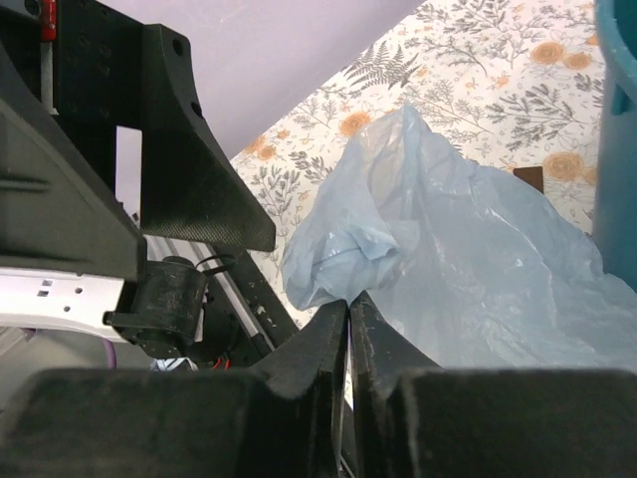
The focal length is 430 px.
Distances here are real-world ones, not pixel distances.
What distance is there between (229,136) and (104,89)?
1.750 ft

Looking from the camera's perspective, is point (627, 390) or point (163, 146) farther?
point (163, 146)

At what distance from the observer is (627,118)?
186 mm

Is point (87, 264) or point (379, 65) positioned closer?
point (87, 264)

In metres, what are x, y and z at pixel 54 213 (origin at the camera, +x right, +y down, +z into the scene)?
(-0.073, -0.007, 0.125)

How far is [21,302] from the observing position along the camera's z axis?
39.7 centimetres

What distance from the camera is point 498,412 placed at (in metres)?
0.030

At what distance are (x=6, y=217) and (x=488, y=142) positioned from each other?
485mm

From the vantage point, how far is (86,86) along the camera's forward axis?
18.7 cm

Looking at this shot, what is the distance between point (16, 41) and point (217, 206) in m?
0.096

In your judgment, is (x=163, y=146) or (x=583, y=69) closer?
(x=163, y=146)

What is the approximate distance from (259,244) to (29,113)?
0.297 ft

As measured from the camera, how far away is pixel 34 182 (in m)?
0.126

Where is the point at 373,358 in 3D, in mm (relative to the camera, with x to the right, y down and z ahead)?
(11, 23, 84)

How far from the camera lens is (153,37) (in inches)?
8.11

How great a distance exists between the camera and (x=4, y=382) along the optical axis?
64.9 centimetres

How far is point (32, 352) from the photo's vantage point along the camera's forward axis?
0.657m

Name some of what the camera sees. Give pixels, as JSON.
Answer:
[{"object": "bag", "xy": [462, 259]}]
